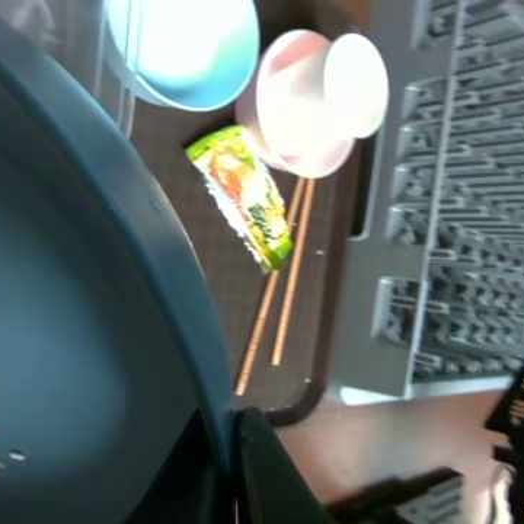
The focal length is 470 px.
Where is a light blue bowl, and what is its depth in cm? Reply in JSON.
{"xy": [184, 48], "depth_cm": 36.9}
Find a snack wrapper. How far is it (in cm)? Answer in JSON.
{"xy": [242, 187], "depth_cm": 40.6}
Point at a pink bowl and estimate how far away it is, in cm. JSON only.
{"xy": [300, 42], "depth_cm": 39.2}
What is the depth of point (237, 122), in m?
0.401
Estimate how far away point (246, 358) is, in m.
0.434
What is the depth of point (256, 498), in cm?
5.8
